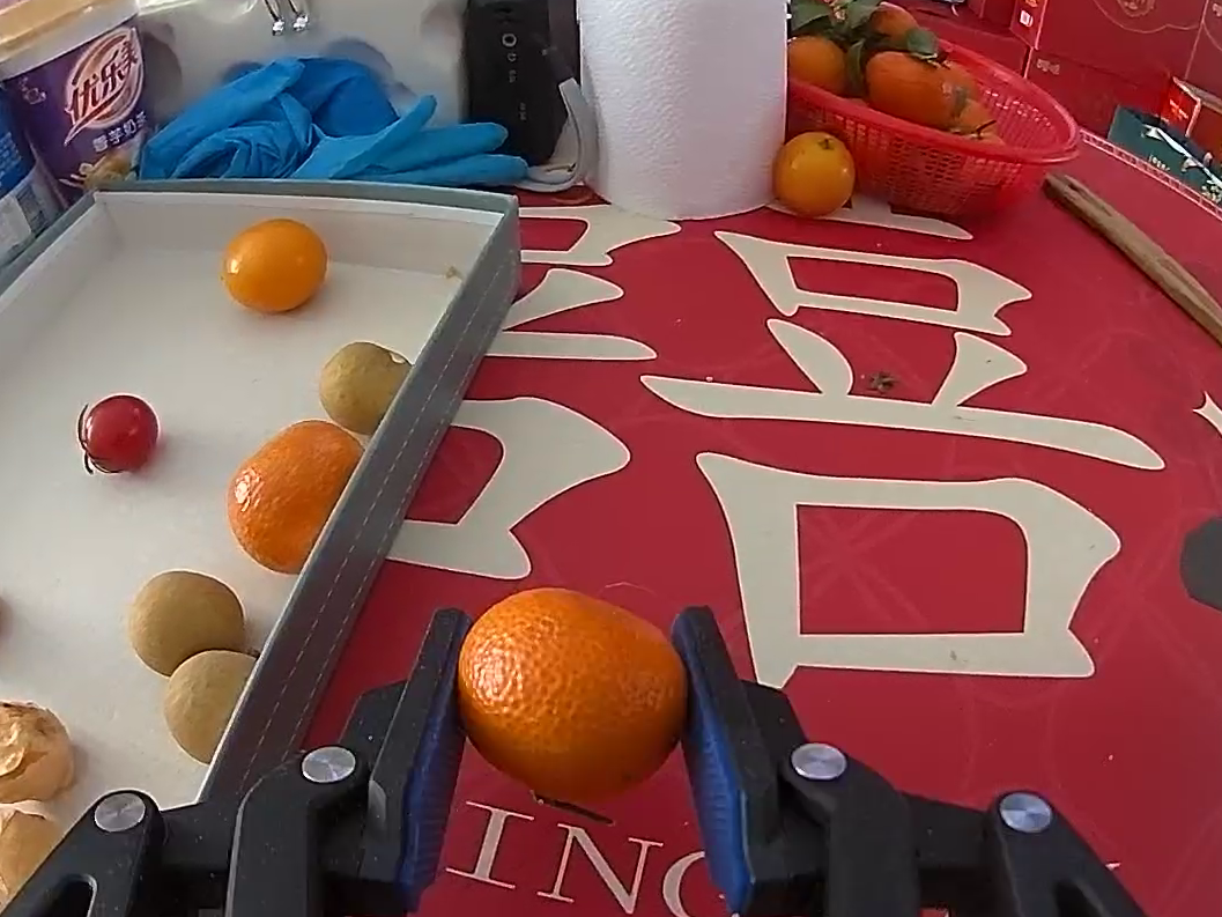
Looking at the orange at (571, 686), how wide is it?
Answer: 3.4 centimetres
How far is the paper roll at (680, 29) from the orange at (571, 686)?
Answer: 21.7 centimetres
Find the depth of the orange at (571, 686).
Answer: 9.1 centimetres
